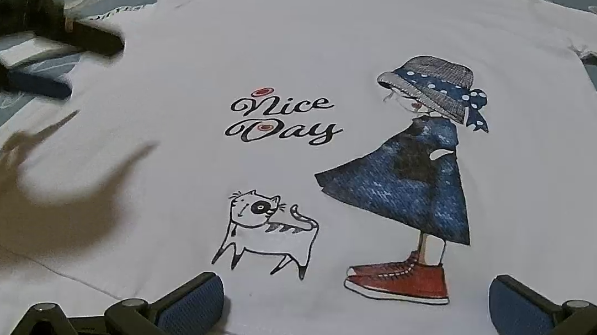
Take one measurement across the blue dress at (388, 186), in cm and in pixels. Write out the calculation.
Physical span ≈ 6.3 cm
Edges: (327, 194), (460, 178)
Span in pixels = √((460 - 327)² + (194 - 178)²) = 134 px
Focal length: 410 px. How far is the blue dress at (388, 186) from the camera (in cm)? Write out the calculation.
Distance = focal length × physical span / span in pixels = 410 × 6.3 / 134 = 19.3 cm
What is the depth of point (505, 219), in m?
0.171
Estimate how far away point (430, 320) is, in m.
0.138
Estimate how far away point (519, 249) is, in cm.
15.8
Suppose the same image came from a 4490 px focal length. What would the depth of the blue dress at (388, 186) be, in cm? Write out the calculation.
Distance = focal length × physical span / span in pixels = 4490 × 6.3 / 134 = 211.1 cm
